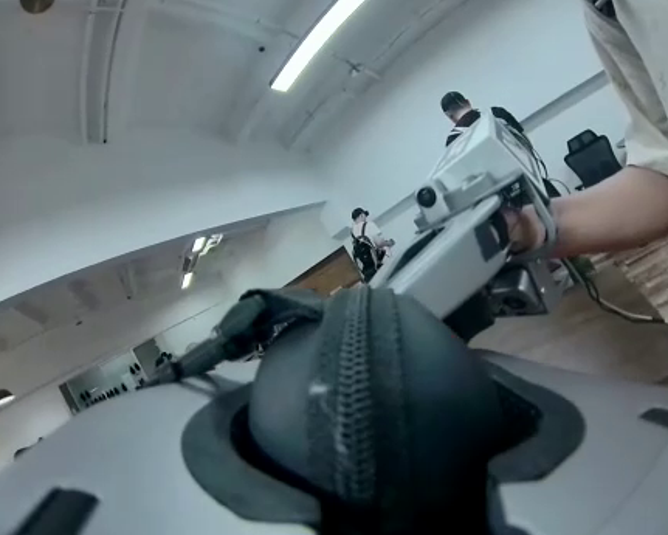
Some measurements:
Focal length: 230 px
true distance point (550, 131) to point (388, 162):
211.6 cm
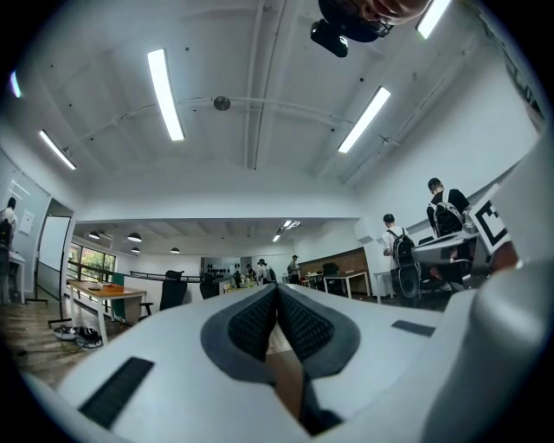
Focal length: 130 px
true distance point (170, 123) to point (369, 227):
436.1 cm
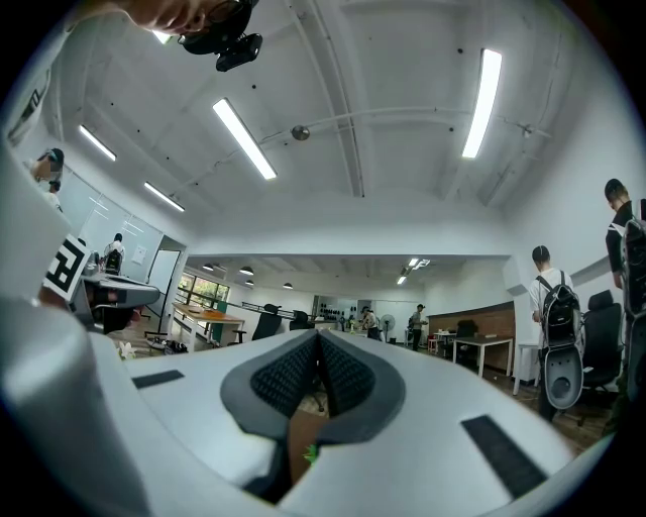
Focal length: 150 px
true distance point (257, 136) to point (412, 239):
314.3 cm
